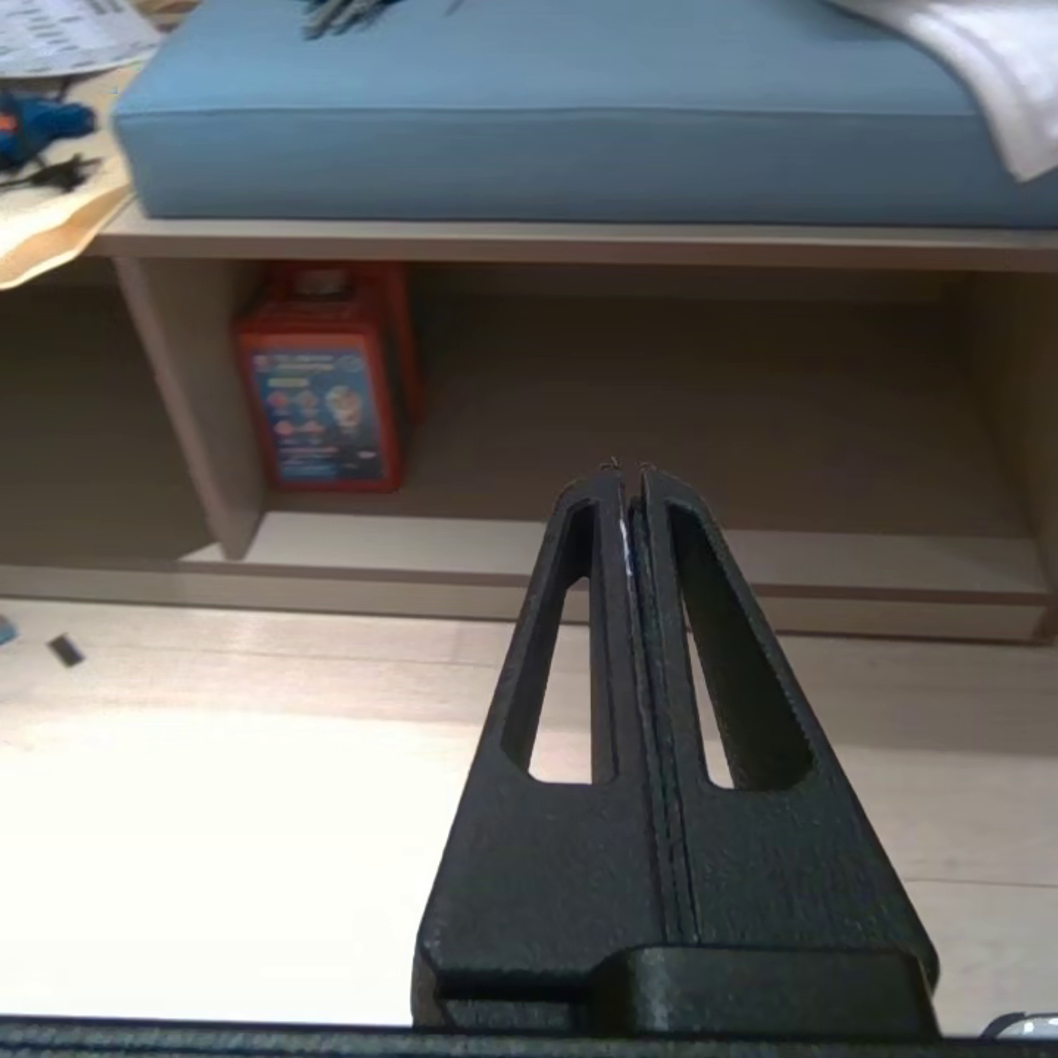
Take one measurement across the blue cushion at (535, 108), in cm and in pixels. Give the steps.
Actual span ≈ 58.3 cm
Edge pixels: (118, 104), (979, 114)
Apparent span = √((979 - 118)² + (114 - 104)²) = 861 px
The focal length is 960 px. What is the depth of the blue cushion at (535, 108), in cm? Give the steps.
Distance = focal length · actual span / apparent span = 960 · 58.3 / 861 = 65.0 cm
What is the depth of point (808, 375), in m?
1.122
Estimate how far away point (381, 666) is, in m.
0.938
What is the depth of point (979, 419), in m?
1.062
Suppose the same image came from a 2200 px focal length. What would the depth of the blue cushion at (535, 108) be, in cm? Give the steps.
Distance = focal length · actual span / apparent span = 2200 · 58.3 / 861 = 149.0 cm
